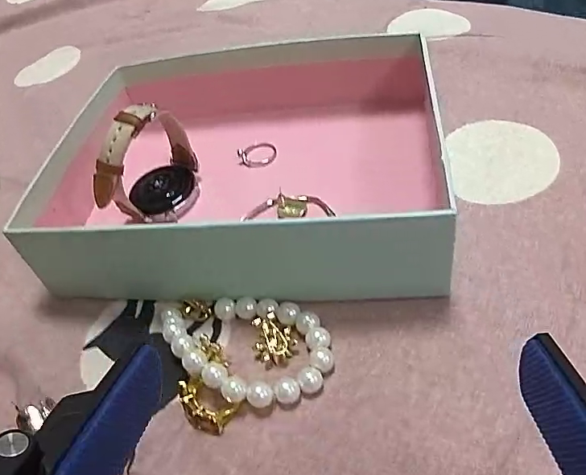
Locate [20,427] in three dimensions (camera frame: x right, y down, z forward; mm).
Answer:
(-120, 84, 181)

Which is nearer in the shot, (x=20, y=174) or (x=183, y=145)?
(x=183, y=145)

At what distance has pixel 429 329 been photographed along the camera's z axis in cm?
18.7

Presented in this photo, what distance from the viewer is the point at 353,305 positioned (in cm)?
20.3

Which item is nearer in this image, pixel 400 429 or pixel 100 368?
pixel 400 429

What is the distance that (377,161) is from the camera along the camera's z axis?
0.859ft

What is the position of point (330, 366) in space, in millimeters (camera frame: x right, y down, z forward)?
(13, 48, 181)

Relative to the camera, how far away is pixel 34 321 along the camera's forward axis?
0.22 m

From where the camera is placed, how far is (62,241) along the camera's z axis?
0.657 feet

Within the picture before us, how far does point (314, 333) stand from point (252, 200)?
9.6 cm

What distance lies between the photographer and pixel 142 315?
8.67 inches

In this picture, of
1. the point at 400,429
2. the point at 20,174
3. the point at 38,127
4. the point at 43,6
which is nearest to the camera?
the point at 400,429

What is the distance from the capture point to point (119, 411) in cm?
9.3

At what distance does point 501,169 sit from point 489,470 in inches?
6.21

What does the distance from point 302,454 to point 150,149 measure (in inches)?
8.55

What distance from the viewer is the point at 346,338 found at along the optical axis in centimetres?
19.3

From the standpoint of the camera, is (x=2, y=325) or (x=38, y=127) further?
(x=38, y=127)

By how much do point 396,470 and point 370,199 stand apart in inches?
5.32

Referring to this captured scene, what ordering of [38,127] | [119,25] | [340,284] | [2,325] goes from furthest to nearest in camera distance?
[119,25] > [38,127] > [2,325] > [340,284]

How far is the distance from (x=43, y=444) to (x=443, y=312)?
0.16 metres

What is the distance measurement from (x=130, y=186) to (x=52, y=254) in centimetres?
8.7

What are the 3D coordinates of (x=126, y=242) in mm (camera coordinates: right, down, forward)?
(-68, 3, 193)

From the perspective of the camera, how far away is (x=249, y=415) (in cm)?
17.6
